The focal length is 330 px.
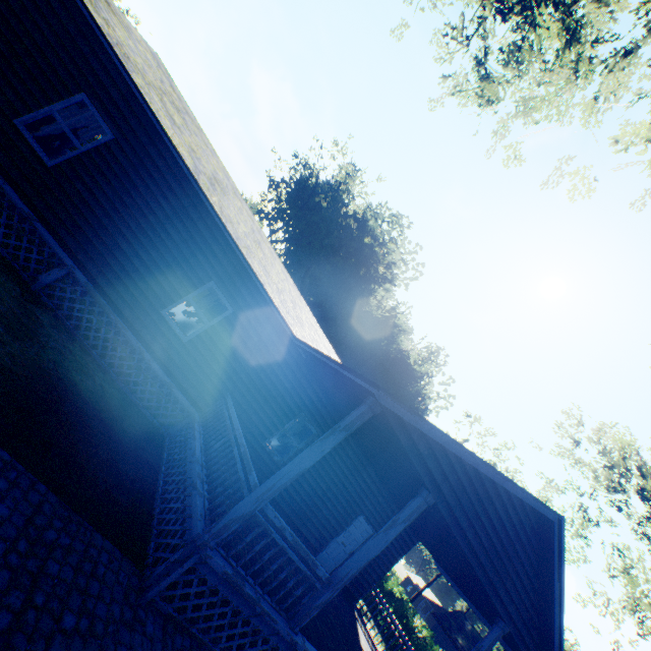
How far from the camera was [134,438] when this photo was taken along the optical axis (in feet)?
24.7

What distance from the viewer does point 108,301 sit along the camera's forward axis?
27.0 ft

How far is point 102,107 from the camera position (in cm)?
764

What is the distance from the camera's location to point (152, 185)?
27.0 ft

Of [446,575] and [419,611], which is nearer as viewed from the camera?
[446,575]

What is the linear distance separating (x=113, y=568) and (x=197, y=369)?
523 centimetres

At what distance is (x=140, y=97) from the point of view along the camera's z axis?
6887mm

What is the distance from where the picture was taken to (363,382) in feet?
17.6

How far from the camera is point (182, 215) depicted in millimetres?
8578

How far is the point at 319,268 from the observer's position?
4206cm

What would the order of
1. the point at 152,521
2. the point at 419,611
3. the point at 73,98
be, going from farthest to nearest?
the point at 419,611, the point at 73,98, the point at 152,521

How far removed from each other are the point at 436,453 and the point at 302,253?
4292 centimetres

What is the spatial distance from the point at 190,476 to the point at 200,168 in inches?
294

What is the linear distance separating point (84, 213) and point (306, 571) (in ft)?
29.8

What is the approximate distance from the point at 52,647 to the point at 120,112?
31.8ft

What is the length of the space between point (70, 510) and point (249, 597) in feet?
9.78

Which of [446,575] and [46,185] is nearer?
[46,185]

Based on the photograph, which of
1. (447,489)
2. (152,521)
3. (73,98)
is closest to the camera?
(152,521)

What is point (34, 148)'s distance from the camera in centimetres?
728

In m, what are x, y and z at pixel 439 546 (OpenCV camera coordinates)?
(3.38, 6.54, 9.62)

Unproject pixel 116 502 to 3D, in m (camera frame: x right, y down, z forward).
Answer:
(-3.52, 2.99, 5.48)

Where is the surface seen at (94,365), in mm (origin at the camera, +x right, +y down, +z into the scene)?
(-5715, 992, 8039)

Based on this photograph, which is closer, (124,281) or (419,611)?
(124,281)
